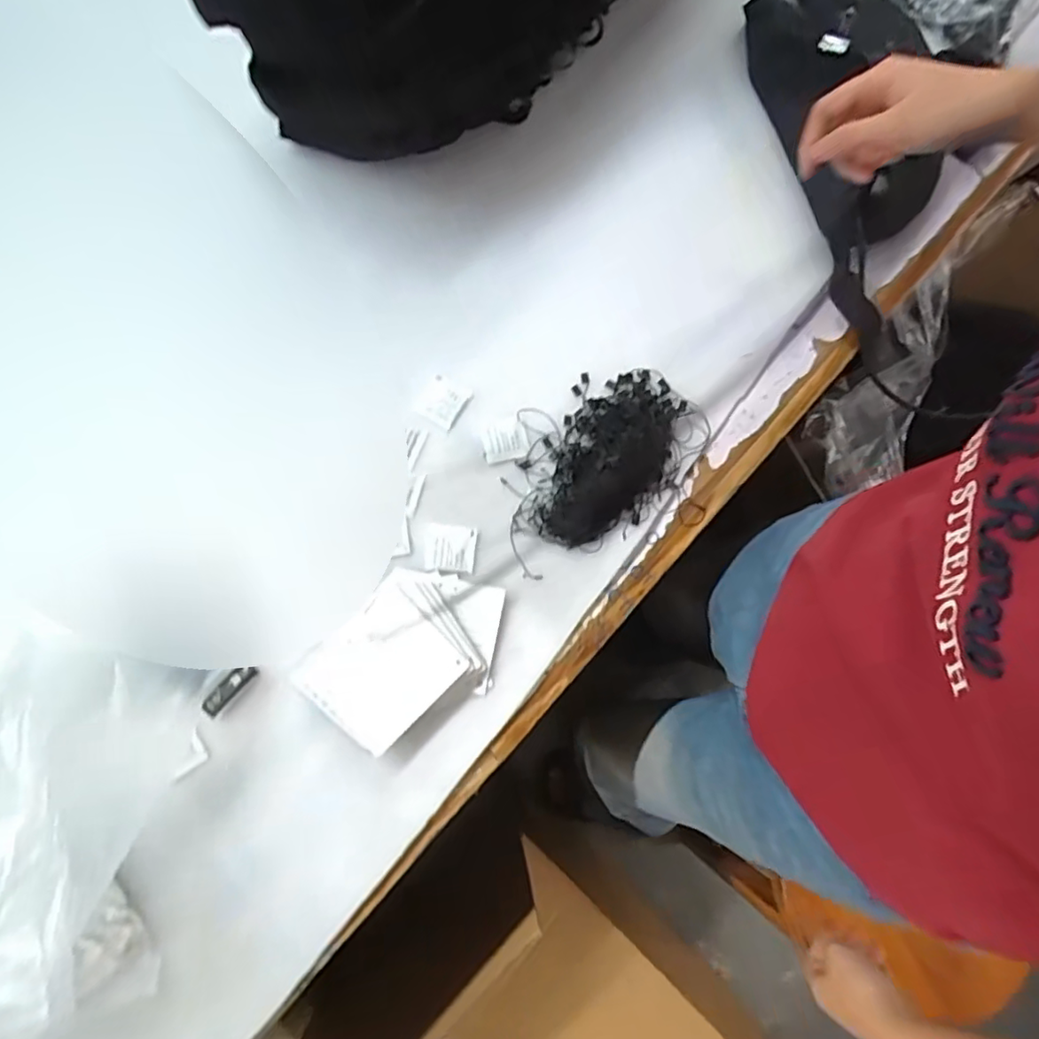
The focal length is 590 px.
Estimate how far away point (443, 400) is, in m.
0.537
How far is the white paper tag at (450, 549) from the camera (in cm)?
51.7
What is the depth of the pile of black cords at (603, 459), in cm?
52.2
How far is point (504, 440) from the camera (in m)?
0.531
